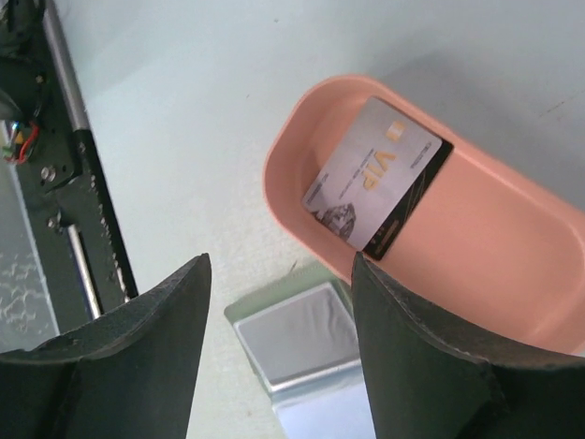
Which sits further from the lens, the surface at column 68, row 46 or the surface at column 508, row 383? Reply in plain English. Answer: Between the surface at column 508, row 383 and the surface at column 68, row 46, the more distant from the lens is the surface at column 68, row 46.
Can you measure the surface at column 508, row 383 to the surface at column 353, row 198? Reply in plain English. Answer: The distance separating the surface at column 508, row 383 and the surface at column 353, row 198 is roughly 0.220 m.
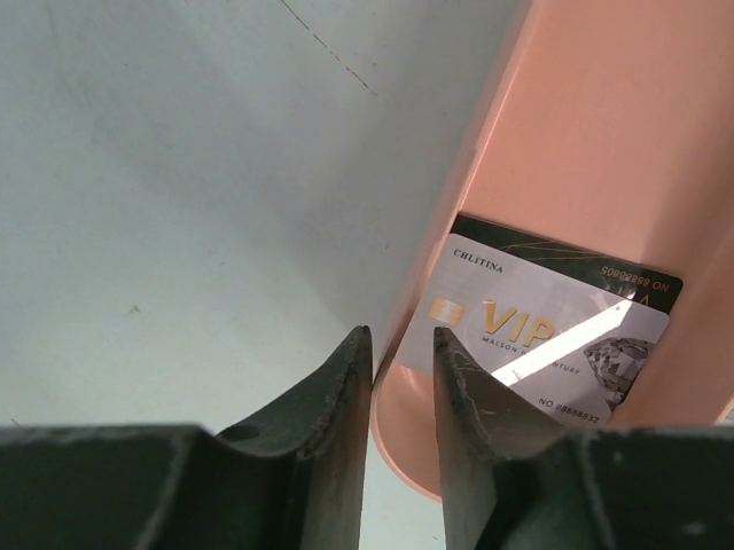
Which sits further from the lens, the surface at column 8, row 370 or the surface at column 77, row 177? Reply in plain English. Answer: Between the surface at column 77, row 177 and the surface at column 8, row 370, the more distant from the lens is the surface at column 8, row 370.
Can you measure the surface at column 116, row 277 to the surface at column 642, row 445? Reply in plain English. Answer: The distance separating the surface at column 116, row 277 and the surface at column 642, row 445 is roughly 0.195 m.
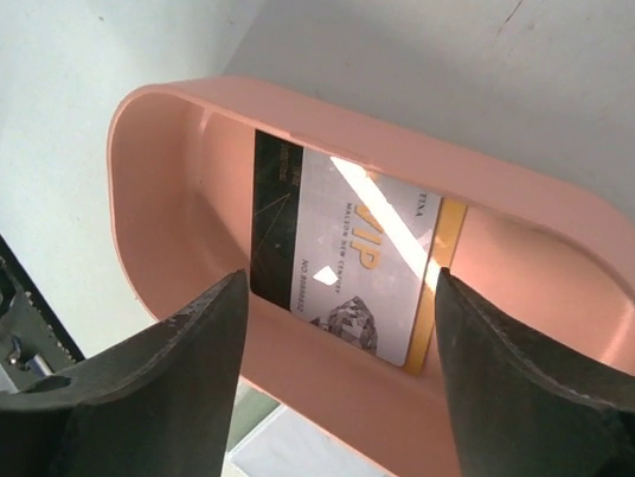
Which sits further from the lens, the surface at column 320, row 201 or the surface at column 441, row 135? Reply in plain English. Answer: Between the surface at column 441, row 135 and the surface at column 320, row 201, the more distant from the lens is the surface at column 320, row 201.
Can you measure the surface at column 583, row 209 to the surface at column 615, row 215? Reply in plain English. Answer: The distance separating the surface at column 583, row 209 and the surface at column 615, row 215 is roughly 0.014 m.
